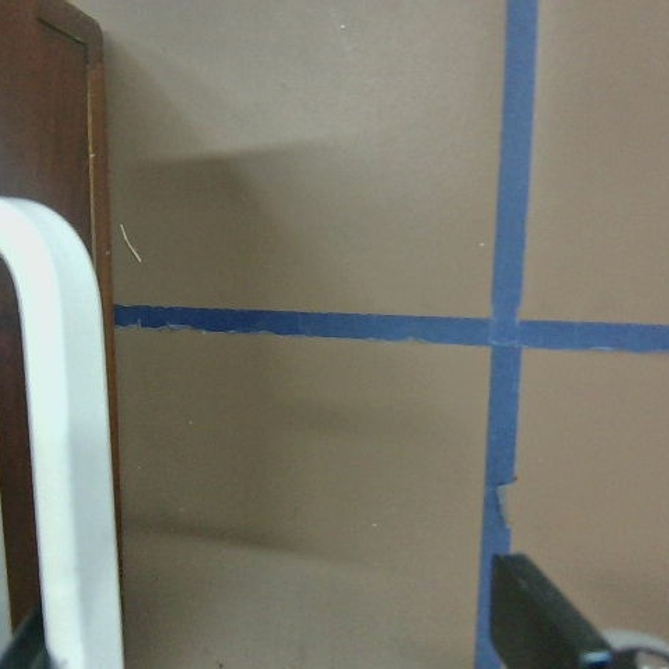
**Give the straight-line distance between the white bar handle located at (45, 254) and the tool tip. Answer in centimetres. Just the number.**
9.8

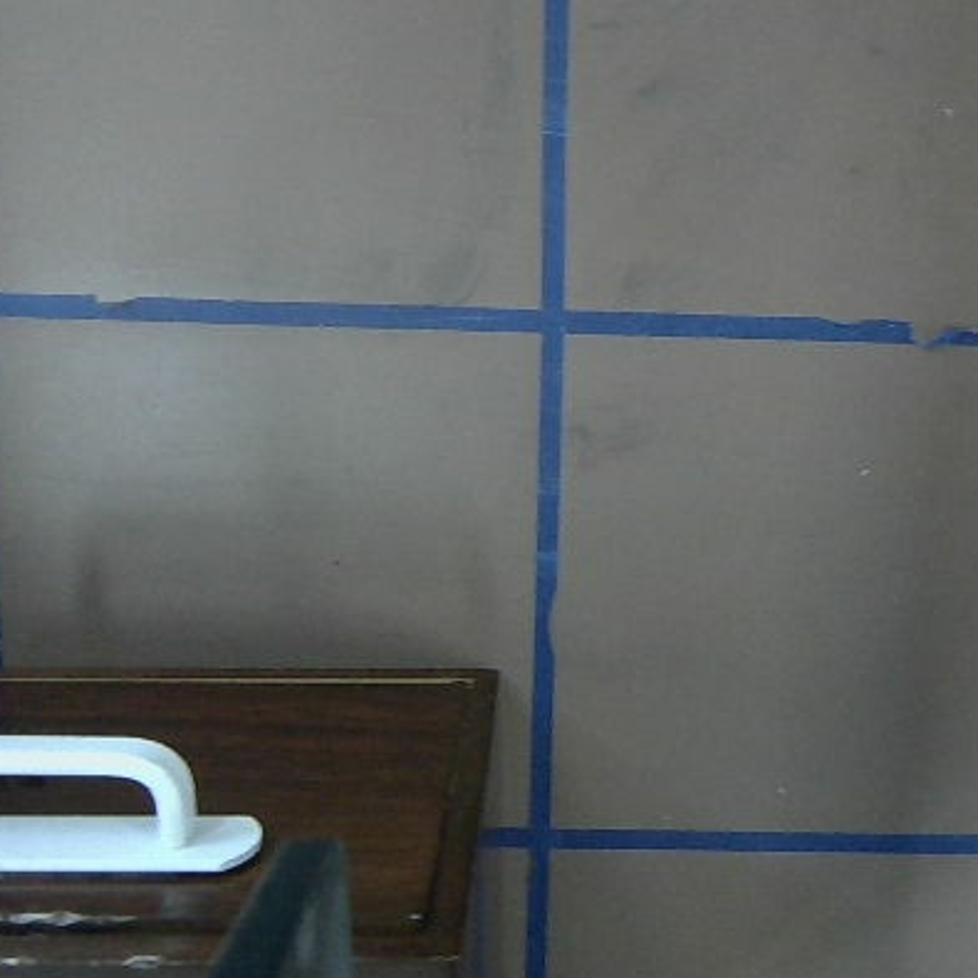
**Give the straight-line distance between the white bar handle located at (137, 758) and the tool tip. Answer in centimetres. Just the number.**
24.4

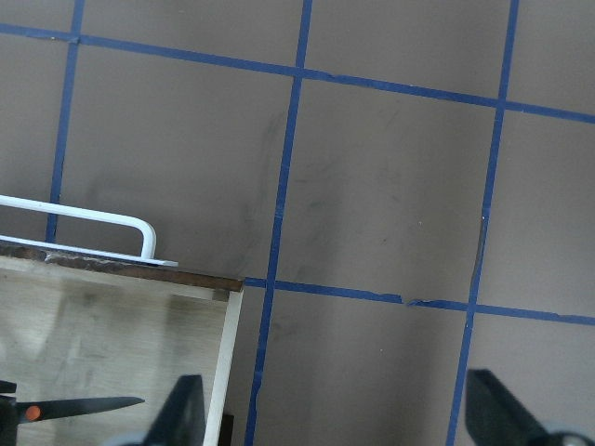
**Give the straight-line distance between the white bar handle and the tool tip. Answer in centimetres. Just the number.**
30.4

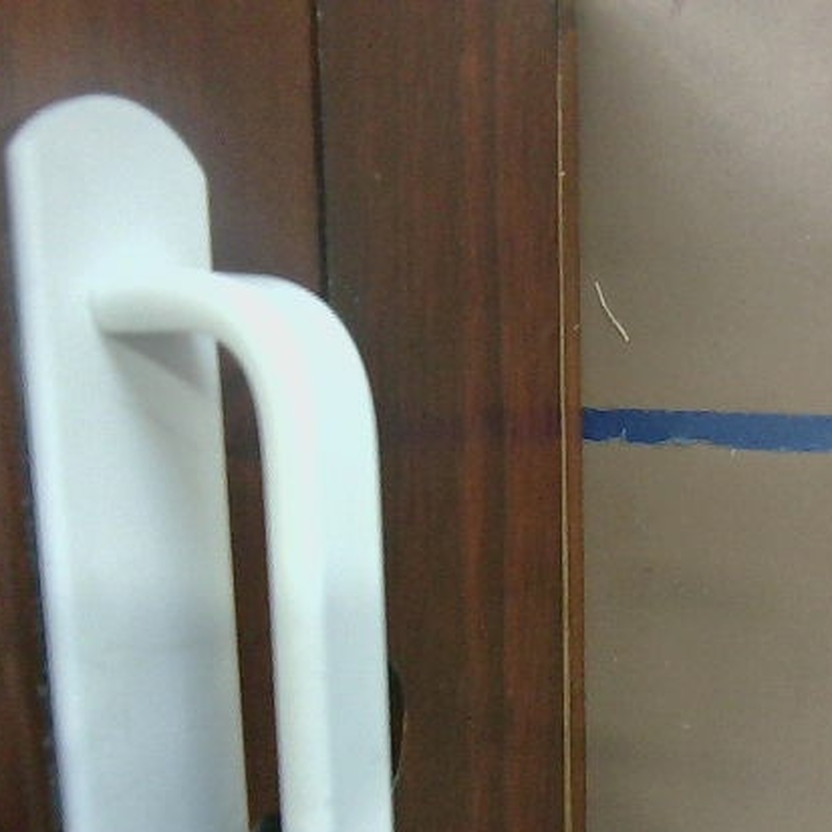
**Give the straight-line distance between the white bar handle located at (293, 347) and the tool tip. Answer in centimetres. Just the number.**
10.5

